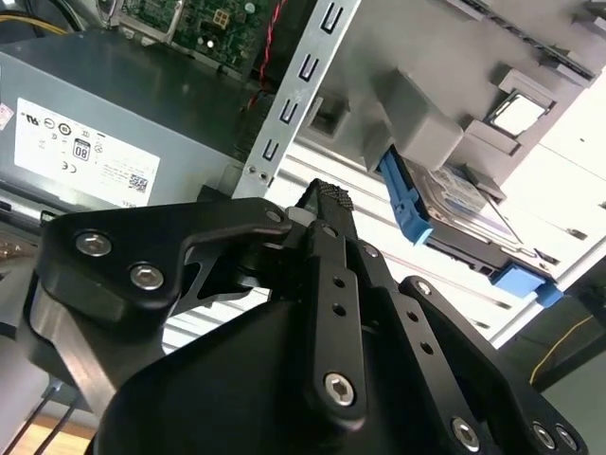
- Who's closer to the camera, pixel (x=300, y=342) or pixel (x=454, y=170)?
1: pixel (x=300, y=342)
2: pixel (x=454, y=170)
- 1
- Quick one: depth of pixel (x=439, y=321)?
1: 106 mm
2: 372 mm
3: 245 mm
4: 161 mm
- 1
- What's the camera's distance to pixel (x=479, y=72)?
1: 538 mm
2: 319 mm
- 2
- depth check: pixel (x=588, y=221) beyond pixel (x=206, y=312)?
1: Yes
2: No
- 2
